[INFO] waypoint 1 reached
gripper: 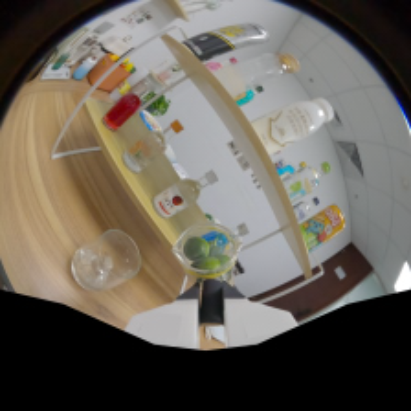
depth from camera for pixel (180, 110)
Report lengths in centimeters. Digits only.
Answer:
176.6
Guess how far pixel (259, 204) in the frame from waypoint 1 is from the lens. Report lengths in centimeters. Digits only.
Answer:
208.0
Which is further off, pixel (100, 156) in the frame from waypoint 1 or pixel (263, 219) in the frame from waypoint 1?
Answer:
pixel (263, 219) in the frame from waypoint 1
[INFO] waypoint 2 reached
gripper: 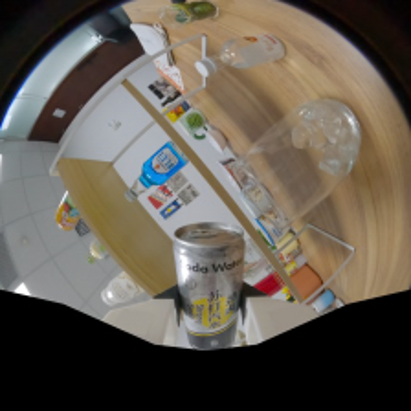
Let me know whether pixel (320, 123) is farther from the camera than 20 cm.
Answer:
No.
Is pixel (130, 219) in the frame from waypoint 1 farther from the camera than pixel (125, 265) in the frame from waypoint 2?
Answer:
Yes.
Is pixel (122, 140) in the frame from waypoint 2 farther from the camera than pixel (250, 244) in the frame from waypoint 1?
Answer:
Yes.
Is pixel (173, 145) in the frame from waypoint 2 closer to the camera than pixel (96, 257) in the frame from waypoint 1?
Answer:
No.
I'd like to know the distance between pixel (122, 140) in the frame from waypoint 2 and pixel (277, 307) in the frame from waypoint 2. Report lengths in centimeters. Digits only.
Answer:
240.9
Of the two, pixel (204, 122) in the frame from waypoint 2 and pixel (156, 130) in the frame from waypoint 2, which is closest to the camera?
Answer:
pixel (204, 122) in the frame from waypoint 2
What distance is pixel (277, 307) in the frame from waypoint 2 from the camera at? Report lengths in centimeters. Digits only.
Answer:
7.9
